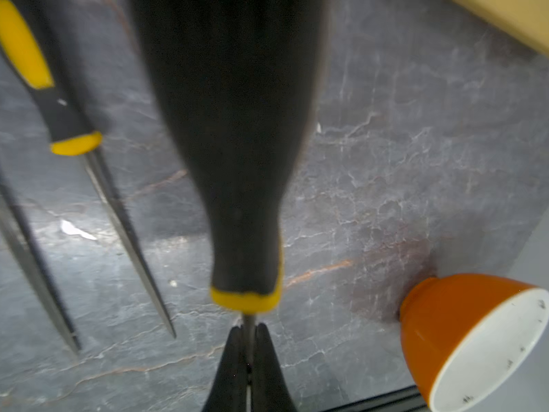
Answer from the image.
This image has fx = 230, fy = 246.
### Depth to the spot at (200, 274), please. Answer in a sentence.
Its depth is about 5.3 in.

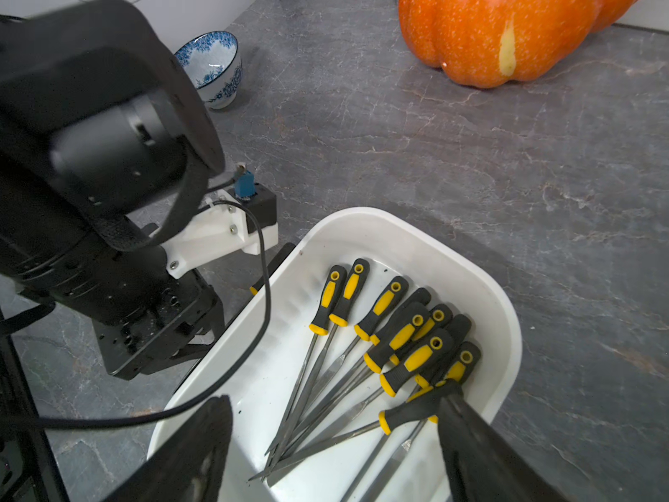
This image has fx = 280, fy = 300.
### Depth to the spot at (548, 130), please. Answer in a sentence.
Its depth is about 11.3 in.

